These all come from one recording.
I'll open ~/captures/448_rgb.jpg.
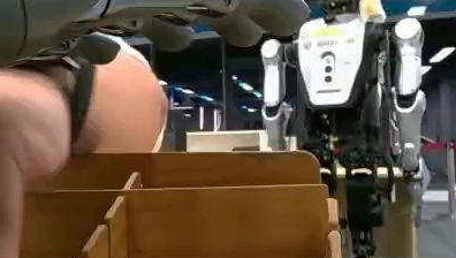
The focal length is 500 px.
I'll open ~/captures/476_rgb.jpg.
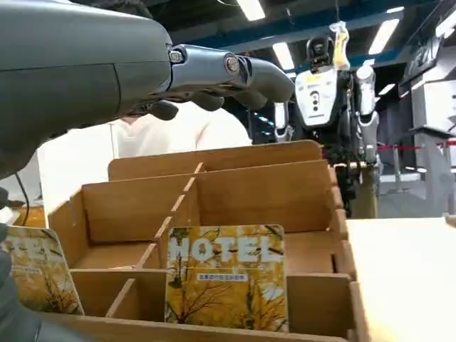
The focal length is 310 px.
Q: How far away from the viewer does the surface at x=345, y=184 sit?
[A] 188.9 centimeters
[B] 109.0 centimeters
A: [A]
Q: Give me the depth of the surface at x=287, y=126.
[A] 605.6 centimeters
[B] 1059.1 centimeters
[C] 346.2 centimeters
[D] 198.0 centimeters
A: [D]
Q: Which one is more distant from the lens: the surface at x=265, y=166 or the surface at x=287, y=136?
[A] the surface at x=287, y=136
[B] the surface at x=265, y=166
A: [A]
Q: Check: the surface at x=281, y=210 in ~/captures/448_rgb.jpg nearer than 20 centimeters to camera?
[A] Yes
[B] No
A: [B]
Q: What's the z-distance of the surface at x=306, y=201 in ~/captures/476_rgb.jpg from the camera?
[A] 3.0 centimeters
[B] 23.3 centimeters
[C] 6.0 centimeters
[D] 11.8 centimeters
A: [B]
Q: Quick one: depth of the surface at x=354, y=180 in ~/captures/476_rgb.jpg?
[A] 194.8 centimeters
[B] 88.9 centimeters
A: [A]
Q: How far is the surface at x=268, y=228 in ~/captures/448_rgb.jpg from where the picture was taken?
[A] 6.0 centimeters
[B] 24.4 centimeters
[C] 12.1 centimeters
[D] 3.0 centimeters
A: [B]
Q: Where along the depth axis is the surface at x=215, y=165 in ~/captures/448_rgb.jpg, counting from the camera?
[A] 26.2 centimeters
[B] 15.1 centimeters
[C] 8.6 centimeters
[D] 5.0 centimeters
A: [A]
